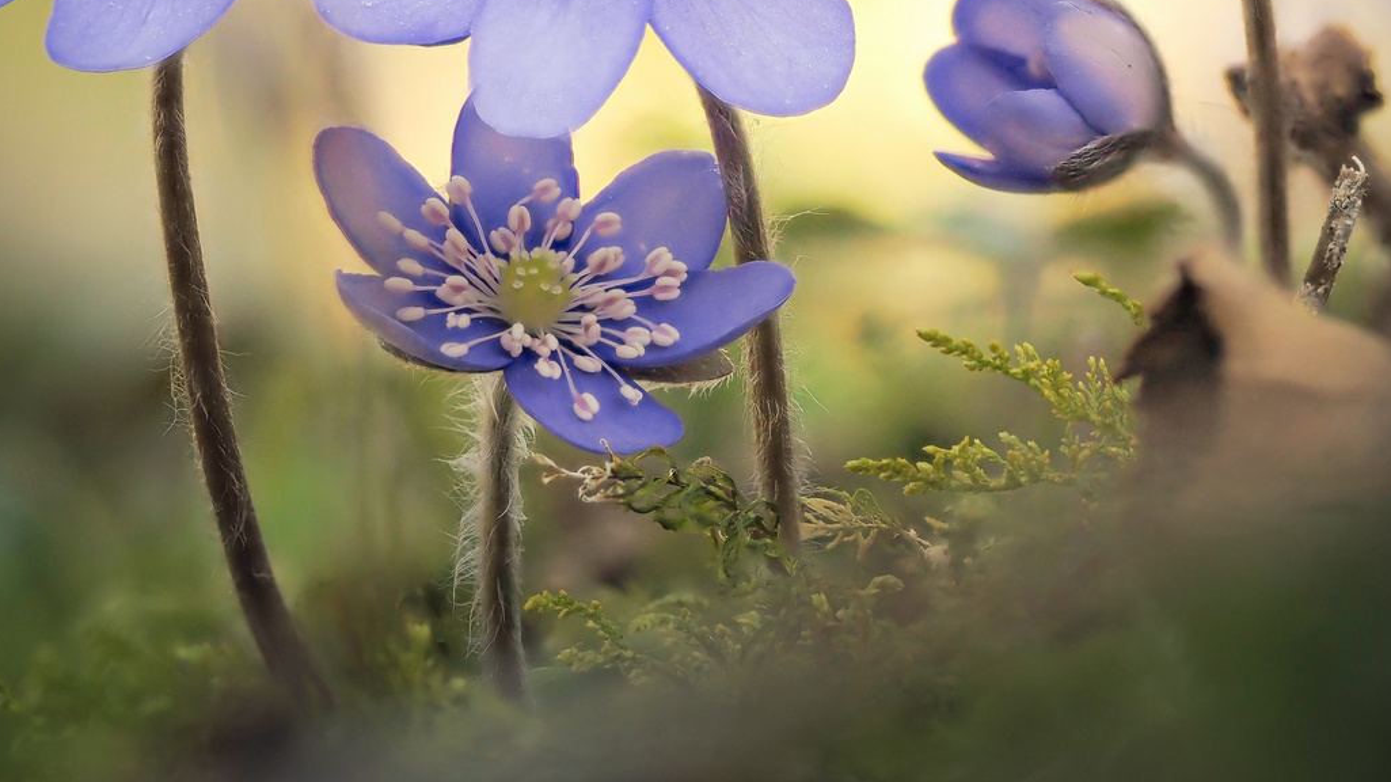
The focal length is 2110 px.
(1) Between pixel x=422, y=337 and pixel x=1208, y=629, which is further from where the shot was taken?
Solution: Pixel x=422, y=337.
(2) Between the small green sprig at x=1022, y=456 and pixel x=65, y=107, which is further from where the shot was taken?
Solution: Pixel x=65, y=107.
(3) Please tell me the depth of the flower stem at x=213, y=412 as seen from the camera. Measure in millimetres. Roughly is fine.
Solution: 91 millimetres.
(4) How far is pixel x=259, y=307 from me, looking through this camera? Measure in millimetres. Roughly is fine.
Solution: 99 millimetres.
